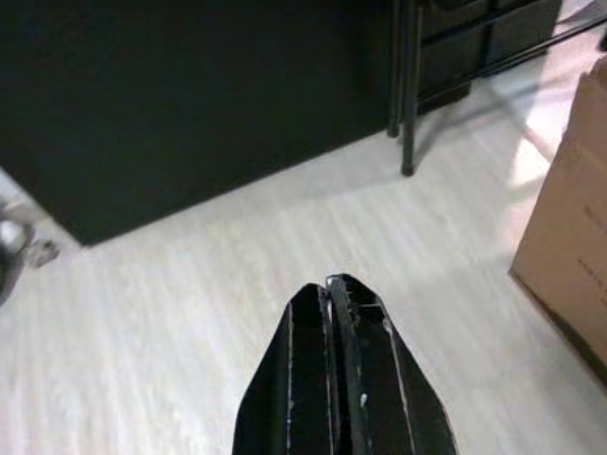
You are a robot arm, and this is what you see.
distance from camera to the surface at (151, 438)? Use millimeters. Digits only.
775
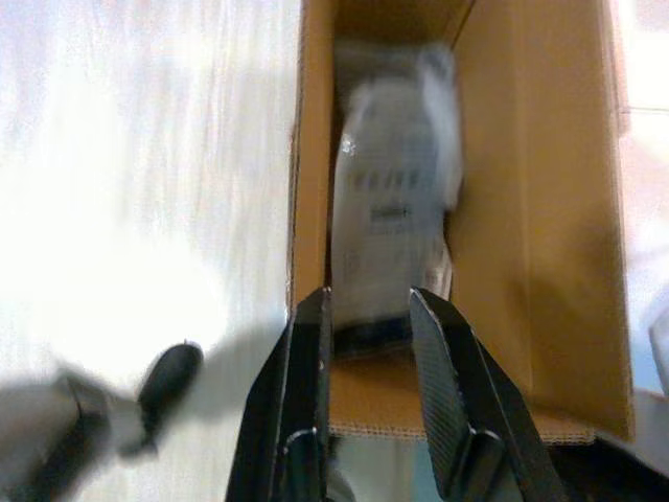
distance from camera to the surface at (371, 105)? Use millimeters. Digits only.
472
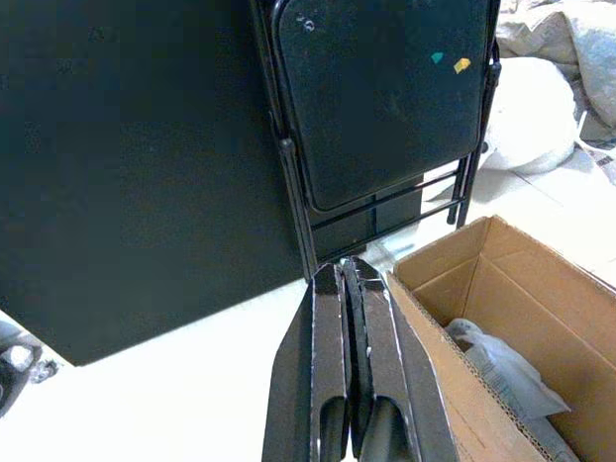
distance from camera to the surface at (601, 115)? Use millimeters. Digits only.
1074
